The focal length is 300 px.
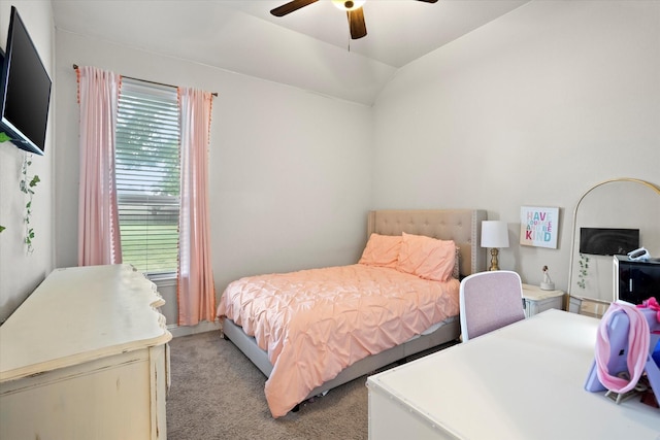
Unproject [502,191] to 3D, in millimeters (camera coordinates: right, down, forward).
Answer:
(1676, -280, 2953)

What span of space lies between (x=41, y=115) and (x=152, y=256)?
172 cm

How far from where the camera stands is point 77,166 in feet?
8.82

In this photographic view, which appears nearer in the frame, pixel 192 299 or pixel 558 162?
pixel 558 162

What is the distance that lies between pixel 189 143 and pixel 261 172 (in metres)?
0.82

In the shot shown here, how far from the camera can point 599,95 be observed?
7.61 feet

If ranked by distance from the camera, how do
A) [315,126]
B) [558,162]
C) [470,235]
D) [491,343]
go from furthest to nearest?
[315,126], [470,235], [558,162], [491,343]

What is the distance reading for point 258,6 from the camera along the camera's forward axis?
109 inches

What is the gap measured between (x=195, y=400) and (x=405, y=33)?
3.77 meters

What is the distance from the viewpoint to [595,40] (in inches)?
91.8

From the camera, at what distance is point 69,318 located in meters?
1.09

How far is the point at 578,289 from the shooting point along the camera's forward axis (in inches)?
94.0

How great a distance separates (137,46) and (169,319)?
2.68m

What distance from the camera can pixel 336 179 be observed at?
4.18m

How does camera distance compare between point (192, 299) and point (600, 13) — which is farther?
point (192, 299)

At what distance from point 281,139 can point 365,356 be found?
2.64 metres

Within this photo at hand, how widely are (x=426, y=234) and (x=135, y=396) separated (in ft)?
10.4

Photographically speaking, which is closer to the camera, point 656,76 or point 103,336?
point 103,336

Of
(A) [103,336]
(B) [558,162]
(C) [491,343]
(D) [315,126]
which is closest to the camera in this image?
(A) [103,336]

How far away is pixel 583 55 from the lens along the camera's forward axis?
2400 millimetres

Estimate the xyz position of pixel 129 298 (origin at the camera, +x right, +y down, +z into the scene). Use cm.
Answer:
(-91, 36, 138)

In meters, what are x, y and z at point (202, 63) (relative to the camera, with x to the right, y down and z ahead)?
(-1.34, -1.66, 3.21)

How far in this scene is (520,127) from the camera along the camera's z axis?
2.81 m
